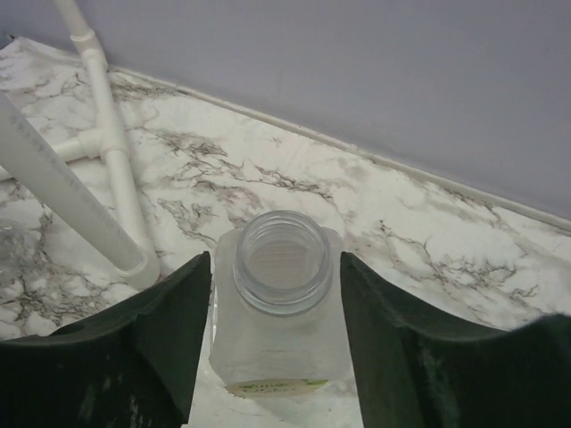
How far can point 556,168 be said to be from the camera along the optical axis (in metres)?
0.36

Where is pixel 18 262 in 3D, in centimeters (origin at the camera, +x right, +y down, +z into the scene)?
(-28.9, 4.9, 36.9)

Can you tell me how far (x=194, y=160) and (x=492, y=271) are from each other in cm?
36.6

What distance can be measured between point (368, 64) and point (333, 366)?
0.31m

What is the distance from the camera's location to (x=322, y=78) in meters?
0.40

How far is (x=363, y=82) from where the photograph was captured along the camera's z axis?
38.3 cm

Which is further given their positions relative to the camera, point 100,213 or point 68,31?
point 68,31

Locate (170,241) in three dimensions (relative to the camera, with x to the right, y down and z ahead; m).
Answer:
(-0.129, 0.027, 0.383)

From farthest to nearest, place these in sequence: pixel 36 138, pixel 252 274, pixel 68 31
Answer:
pixel 68 31 → pixel 36 138 → pixel 252 274

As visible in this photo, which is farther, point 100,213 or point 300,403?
point 300,403

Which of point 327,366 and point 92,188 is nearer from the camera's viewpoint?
point 327,366

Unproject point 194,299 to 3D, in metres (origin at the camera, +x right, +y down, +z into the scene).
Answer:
(-0.033, 0.029, 0.121)

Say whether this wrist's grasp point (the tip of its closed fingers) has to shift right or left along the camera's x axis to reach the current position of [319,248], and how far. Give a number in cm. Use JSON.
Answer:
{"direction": "right", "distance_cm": 1.8}

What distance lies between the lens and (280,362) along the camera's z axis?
0.513 feet

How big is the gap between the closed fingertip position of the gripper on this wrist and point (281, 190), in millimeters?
274

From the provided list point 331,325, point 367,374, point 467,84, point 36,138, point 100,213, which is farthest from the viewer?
point 467,84

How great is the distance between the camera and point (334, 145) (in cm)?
45.5

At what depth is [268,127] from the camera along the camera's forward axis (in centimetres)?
46.9

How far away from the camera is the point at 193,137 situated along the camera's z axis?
459 mm

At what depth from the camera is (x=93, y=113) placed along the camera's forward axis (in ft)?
1.57

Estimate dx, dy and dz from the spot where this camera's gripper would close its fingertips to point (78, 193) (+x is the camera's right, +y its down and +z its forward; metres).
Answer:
(-0.130, -0.035, 0.075)

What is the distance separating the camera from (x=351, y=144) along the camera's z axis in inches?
17.89

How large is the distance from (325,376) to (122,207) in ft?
0.98

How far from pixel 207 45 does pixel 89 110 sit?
193 mm

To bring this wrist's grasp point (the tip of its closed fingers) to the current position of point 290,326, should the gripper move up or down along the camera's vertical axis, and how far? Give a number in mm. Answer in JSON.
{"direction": "down", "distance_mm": 26}

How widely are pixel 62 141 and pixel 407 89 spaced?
0.43 metres
